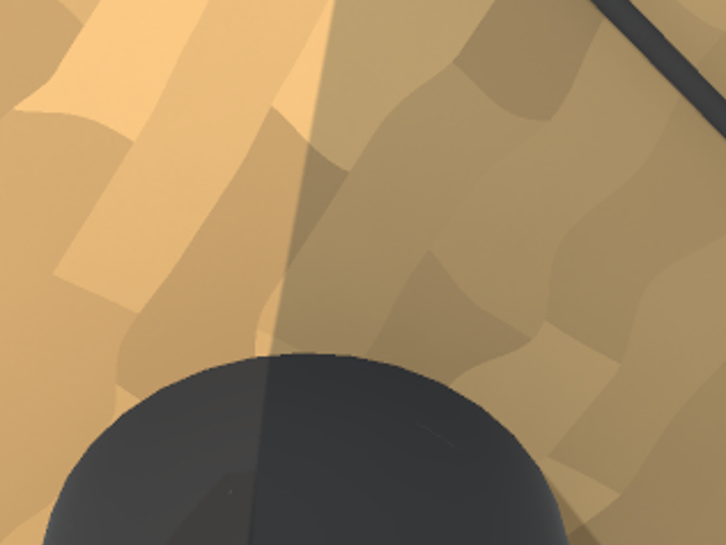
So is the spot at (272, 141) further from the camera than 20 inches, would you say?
no
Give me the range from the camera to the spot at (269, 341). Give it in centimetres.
21.2 centimetres
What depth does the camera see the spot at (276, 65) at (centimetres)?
19.2 centimetres
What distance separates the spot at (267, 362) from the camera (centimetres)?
21.1 centimetres
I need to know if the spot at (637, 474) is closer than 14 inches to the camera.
yes
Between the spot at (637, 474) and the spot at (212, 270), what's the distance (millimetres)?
76 millimetres
